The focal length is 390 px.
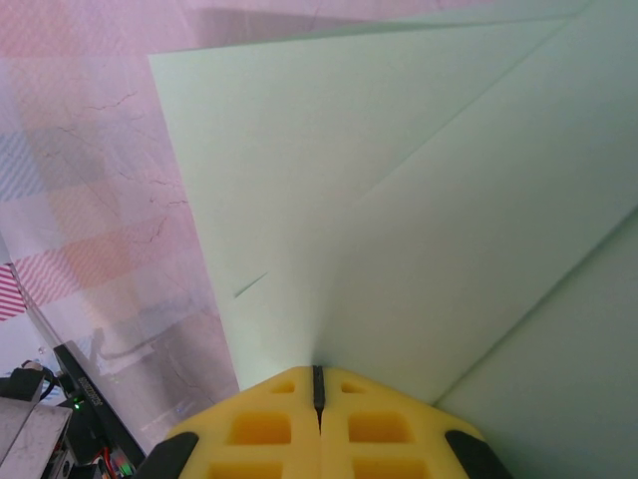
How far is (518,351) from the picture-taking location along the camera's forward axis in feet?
0.189

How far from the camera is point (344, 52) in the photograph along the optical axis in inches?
2.39

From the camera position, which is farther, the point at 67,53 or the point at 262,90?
the point at 67,53

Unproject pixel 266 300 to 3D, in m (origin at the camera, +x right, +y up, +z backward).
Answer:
(-0.012, -0.016, -0.102)

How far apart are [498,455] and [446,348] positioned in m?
0.020

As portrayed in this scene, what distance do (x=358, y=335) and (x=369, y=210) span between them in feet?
0.092

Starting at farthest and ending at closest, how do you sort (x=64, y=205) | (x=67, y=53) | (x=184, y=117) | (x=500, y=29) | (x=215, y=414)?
(x=64, y=205) → (x=67, y=53) → (x=184, y=117) → (x=215, y=414) → (x=500, y=29)

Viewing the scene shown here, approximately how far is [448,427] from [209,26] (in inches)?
3.46

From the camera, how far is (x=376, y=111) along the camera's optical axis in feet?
0.198

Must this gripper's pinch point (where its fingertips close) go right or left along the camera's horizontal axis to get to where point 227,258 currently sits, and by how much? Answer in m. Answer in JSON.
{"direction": "left", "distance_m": 0.025}

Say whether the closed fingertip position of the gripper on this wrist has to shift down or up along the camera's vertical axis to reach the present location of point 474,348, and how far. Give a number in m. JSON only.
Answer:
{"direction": "up", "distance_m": 0.018}

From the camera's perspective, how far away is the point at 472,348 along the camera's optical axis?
2.48 inches

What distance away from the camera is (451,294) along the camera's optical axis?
2.45 inches

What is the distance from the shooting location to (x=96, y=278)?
0.723 feet

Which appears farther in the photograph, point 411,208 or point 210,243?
point 210,243

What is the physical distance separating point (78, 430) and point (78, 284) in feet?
0.569

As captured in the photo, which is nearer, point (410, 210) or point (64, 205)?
point (410, 210)

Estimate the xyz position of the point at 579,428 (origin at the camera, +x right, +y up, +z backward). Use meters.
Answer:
(0.038, -0.027, -0.055)

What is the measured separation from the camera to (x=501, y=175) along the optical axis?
0.051 meters

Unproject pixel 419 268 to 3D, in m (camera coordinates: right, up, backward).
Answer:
(0.017, -0.005, -0.065)

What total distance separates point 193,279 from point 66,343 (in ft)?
1.214

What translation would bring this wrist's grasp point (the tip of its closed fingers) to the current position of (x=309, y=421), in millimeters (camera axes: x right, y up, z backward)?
(-2, 5, 27)

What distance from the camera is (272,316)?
0.102 m

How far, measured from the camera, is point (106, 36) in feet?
0.373

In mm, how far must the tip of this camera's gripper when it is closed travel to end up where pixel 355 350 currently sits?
17

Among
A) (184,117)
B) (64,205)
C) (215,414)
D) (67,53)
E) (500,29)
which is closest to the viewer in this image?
(500,29)
